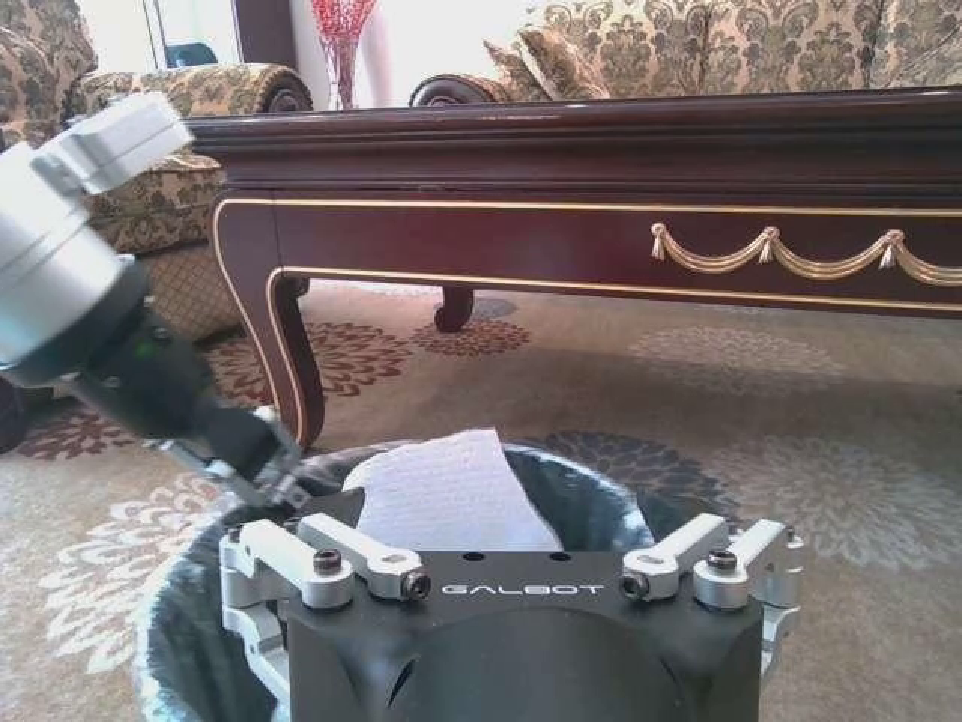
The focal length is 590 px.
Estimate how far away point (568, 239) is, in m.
0.675
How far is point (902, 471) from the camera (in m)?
0.872
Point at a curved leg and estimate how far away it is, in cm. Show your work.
Pixel: (265, 297)
Edge pixels: (233, 204), (317, 434)
Size in the image = √((317 - 233)² + (434 - 204)²) = 245 px
Actual size ≈ 37.0 cm
Distance = focal length × actual size / size in the image = 590 × 37.0 / 245 = 89.1 cm
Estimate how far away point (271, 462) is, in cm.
28.8
